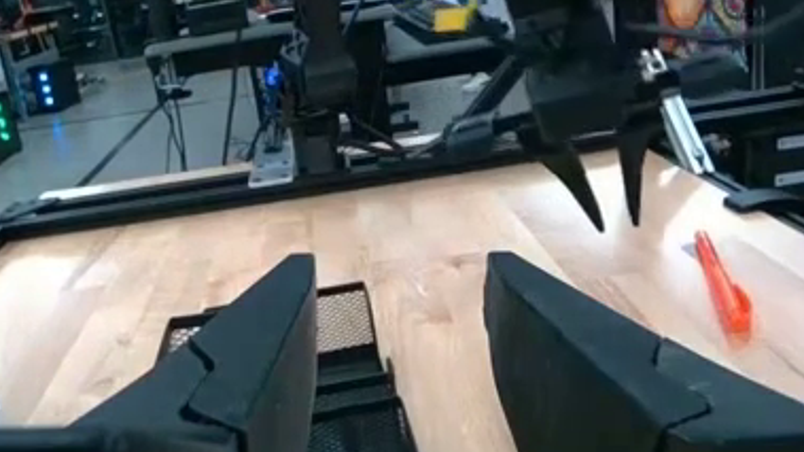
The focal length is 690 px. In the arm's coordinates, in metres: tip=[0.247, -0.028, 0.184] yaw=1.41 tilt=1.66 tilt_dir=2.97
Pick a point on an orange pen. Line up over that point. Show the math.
Orange pen: pixel (732, 304)
Spot straight below the gripper: below the picture
Gap right in the picture ≈ 0.213 m
Gap up in the picture ≈ 0.289 m
Picture right, in the arm's axes = (cos(yaw), sin(yaw)) = (cos(1.41), sin(1.41)) = (0.160, 0.987)
Picture up, in the arm's axes = (-sin(yaw), cos(yaw)) = (-0.987, 0.160)
Move = gap right * picture right + gap up * picture up = 0.213 * (0.160, 0.987) + 0.289 * (-0.987, 0.160) = (-0.251, 0.256) m
New position = tip + move = (0.247, -0.028) + (-0.251, 0.256) = (-0.004, 0.228) m
Length of the move = sqrt((-0.251)^2 + 0.256^2) = 0.359 m
Already lined up (within 0.02 m)? 0.359 >= 0.02, so no
